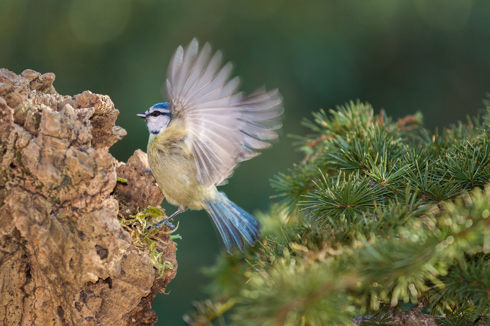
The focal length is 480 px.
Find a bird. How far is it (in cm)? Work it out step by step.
Location: (208, 139)
Endpoints: (194, 37), (230, 253)
Apparent size = sqrt((230 - 194)^2 + (253 - 37)^2) = 219 px
Physical size ≈ 14.5 cm
Distance from the camera = focal length * physical size / apparent size = 480 * 14.5 / 219 = 31.8 cm
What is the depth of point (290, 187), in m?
0.304
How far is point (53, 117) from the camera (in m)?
0.230
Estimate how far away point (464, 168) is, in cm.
23.6
